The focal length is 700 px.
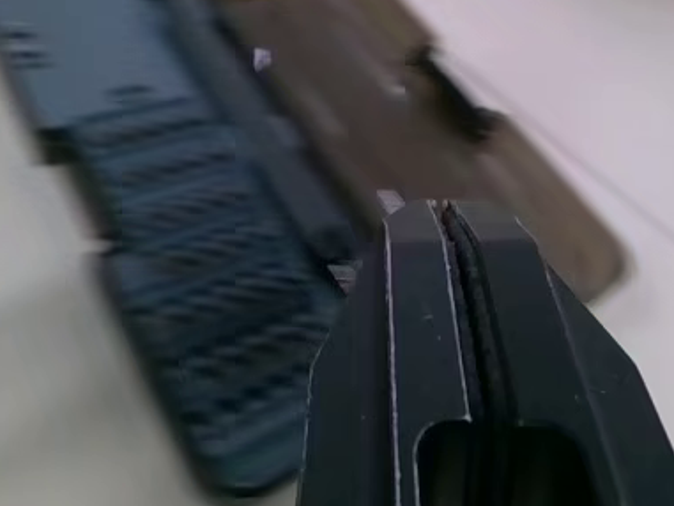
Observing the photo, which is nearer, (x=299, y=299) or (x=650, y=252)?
(x=299, y=299)

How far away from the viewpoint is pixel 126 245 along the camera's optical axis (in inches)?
7.51

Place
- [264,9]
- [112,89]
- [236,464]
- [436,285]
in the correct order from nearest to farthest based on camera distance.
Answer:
[436,285] → [236,464] → [112,89] → [264,9]

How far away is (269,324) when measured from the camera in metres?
0.189

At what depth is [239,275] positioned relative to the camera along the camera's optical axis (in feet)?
0.639

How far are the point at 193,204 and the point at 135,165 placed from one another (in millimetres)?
21

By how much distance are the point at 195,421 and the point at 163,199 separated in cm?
6.5

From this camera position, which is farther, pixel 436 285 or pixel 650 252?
pixel 650 252

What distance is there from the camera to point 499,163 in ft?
0.899

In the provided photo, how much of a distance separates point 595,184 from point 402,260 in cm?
24.2

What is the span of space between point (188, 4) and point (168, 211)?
100 mm

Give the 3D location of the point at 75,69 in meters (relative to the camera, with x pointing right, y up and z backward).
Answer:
(-0.084, 0.059, -0.220)

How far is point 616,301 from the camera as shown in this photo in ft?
0.835

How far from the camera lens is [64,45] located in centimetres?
22.5

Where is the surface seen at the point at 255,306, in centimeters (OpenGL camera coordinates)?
(-2.2, -1.4, -19.1)

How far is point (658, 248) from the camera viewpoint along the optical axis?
11.00 inches

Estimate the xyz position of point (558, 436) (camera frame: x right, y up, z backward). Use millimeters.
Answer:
(18, -15, -59)

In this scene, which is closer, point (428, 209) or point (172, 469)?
point (428, 209)

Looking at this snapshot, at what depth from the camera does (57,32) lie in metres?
0.227

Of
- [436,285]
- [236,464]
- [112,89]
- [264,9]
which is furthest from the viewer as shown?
[264,9]

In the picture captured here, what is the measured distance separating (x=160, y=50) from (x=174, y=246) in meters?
0.083

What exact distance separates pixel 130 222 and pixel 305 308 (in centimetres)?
5.4

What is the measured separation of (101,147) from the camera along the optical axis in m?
0.206
